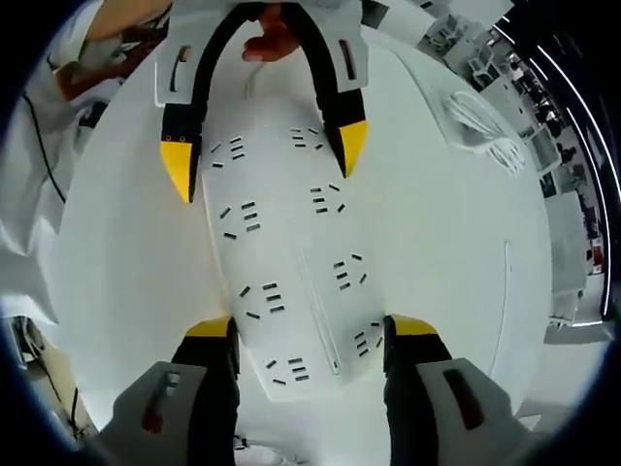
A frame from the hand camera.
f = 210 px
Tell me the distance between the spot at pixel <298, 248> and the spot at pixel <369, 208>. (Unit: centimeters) Roughly 7.6cm.
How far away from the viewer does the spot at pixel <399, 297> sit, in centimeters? The depth is 14.9cm.
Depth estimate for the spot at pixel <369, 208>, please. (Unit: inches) Somewhere near 6.2in.
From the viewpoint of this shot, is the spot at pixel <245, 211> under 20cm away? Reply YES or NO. YES
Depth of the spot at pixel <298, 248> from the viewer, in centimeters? Roughly 10.9cm from the viewpoint.
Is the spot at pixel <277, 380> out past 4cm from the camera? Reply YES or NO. YES
